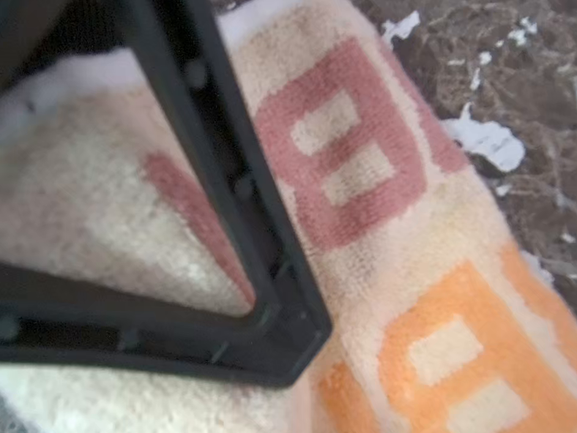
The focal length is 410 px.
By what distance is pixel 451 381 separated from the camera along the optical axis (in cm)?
9.1

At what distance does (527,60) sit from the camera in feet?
0.459

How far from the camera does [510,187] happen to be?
0.128 m

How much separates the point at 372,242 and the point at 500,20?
9.1cm

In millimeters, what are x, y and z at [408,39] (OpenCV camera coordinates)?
(39, -53, 147)

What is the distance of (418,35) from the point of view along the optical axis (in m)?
0.147

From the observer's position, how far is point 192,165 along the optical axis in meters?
0.056

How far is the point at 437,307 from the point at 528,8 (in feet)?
0.339

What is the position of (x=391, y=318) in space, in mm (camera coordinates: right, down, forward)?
(24, 23, 97)

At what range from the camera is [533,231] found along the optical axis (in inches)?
4.83

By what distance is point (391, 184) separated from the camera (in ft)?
0.350

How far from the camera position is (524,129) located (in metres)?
0.133

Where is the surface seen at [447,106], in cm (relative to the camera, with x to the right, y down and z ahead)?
(5.0, -3.1, 13.8)

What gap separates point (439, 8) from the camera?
149 mm
